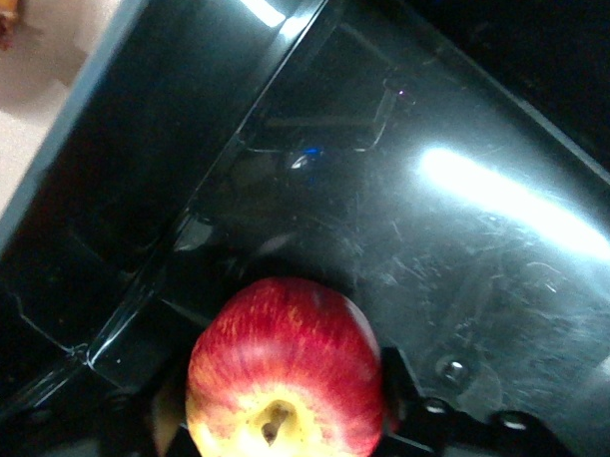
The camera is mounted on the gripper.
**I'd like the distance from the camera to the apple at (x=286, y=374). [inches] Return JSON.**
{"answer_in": 4.5}

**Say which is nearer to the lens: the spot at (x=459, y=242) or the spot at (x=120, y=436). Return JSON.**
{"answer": "spot at (x=120, y=436)"}

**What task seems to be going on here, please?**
Picking or placing an apple

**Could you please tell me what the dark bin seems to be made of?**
Shiny black plastic

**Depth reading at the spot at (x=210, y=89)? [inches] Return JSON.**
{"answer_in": 4.6}

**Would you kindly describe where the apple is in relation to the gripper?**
The apple is between the black fingers of the gripper.

